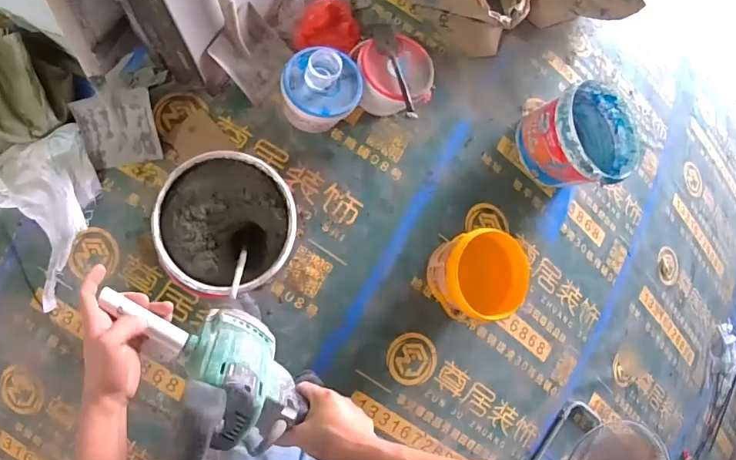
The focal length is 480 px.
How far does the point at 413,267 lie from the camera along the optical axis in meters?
1.443

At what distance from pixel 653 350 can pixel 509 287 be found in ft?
3.004

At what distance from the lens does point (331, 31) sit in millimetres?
1354

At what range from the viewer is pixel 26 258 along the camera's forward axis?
3.642 feet

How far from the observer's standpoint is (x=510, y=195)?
1559 millimetres

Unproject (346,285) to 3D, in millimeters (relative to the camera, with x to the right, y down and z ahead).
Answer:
(-63, 159, 1361)

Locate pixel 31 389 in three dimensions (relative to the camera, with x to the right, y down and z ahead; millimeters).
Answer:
(-981, 440, 1079)

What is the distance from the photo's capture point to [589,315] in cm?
159.9

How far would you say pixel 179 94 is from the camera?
4.341 feet

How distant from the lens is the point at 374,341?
4.517ft

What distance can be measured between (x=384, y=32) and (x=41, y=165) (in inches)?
40.17

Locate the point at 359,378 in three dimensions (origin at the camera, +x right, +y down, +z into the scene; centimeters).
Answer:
(-1.8, 43.4, 135.8)

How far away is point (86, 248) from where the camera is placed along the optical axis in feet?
3.878

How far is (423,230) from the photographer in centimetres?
145.9
